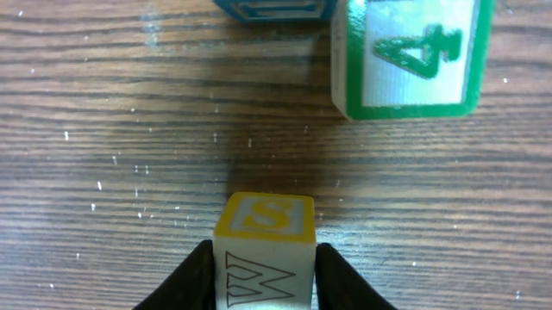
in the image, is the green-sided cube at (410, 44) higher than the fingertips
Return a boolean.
true
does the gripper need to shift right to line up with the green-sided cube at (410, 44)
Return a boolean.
true
